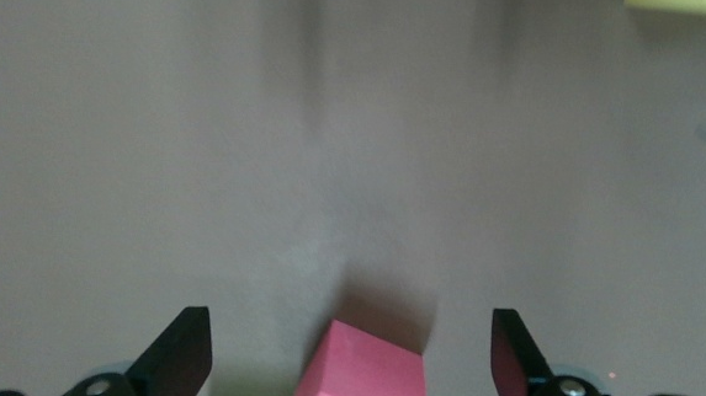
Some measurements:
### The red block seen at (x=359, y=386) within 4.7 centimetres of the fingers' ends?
no

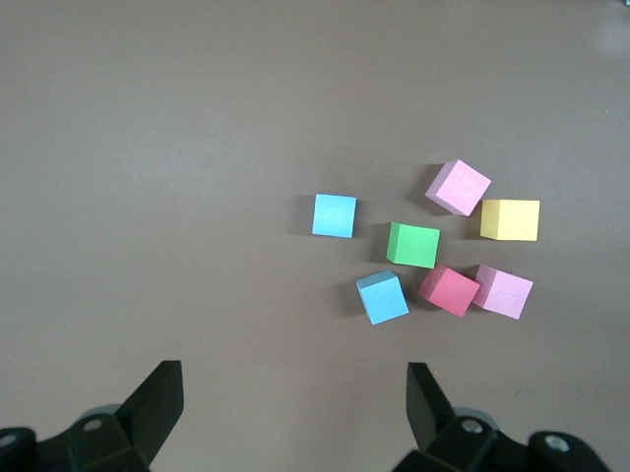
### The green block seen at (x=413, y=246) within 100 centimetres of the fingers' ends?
yes

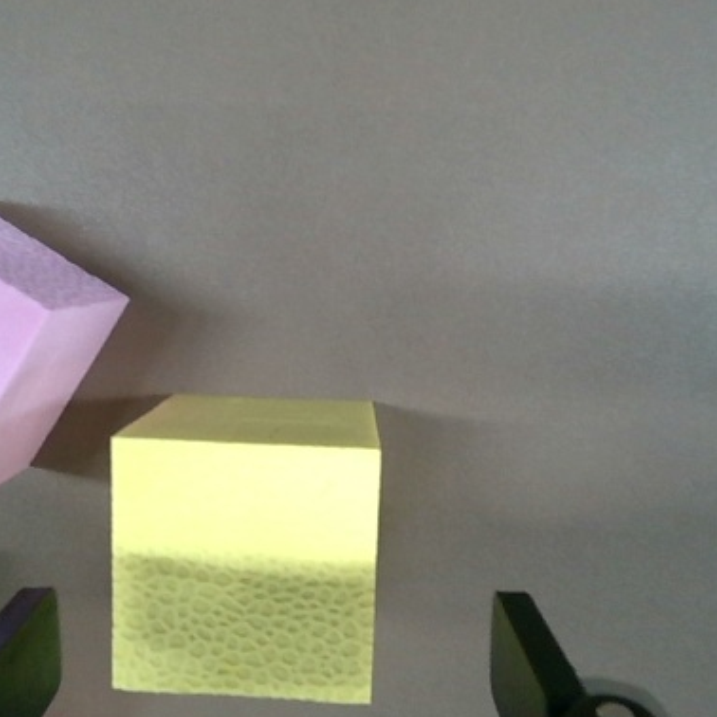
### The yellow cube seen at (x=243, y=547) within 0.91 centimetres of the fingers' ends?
no

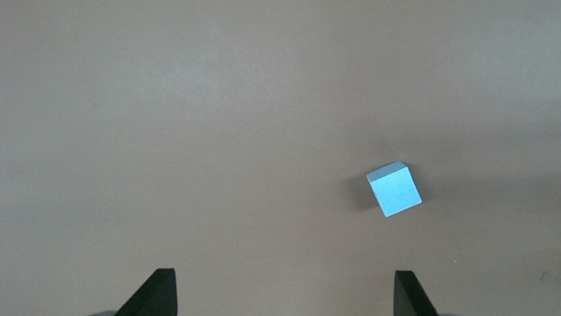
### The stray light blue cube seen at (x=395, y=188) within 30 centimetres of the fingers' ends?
no

